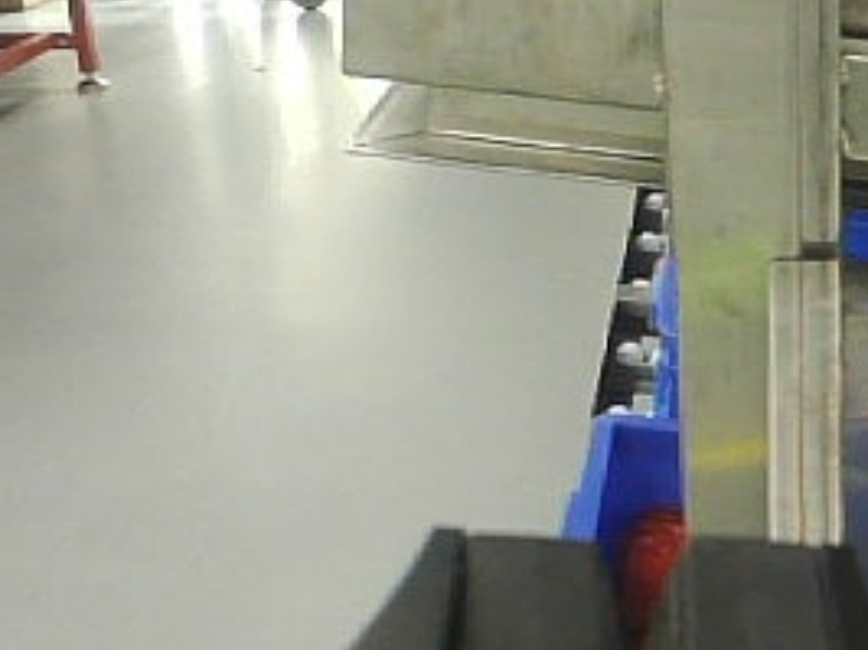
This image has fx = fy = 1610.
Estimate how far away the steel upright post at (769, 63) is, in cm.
56.7
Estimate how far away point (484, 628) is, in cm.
10.4
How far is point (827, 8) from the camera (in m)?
0.563
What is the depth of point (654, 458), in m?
1.022
